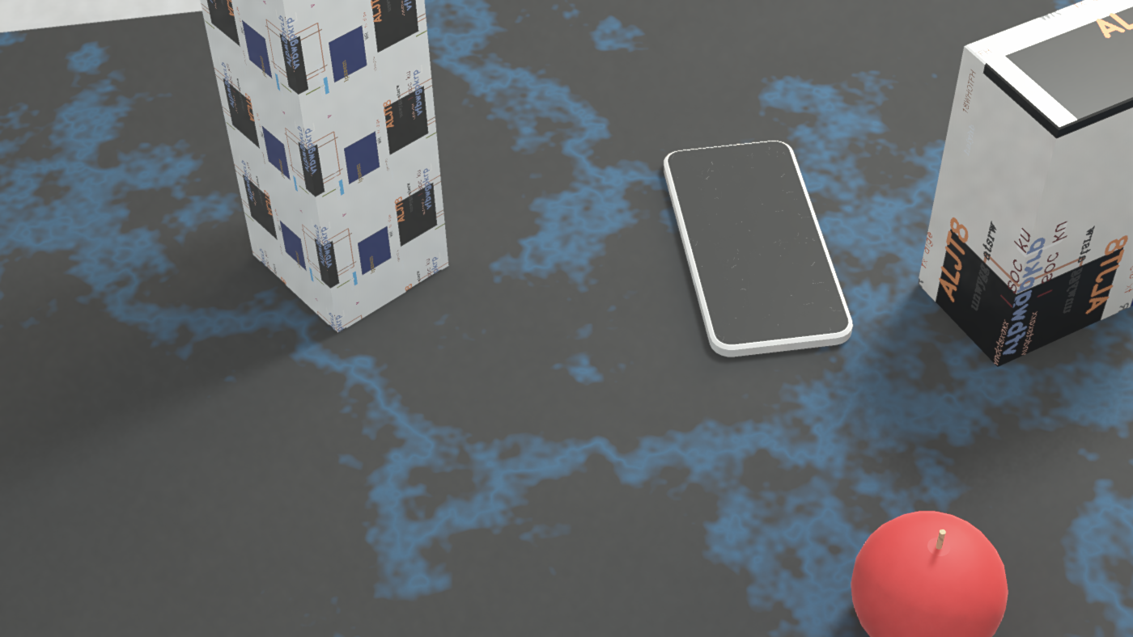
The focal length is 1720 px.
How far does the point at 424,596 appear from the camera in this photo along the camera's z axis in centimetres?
74.2

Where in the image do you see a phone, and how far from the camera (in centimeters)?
[755,250], 87.2 centimeters

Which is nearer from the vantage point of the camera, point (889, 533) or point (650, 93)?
point (889, 533)

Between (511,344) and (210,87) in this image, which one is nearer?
(511,344)

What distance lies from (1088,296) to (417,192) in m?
0.325

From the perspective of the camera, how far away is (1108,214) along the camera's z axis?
782 mm

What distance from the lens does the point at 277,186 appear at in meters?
0.810

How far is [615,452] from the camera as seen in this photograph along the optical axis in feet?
2.608

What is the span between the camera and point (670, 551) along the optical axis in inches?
29.78

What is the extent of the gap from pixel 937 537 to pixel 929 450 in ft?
0.357

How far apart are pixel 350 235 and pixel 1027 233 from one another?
0.310 meters

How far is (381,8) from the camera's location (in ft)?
2.430

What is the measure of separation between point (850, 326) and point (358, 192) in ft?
0.806

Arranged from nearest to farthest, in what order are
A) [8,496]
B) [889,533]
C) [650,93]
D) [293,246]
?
[889,533]
[8,496]
[293,246]
[650,93]

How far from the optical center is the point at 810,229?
881 millimetres

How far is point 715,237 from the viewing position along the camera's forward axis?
87.8 centimetres

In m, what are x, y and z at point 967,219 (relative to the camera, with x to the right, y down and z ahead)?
(0.187, -0.046, 0.803)

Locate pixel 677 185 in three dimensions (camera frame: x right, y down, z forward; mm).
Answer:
(59, -70, 905)
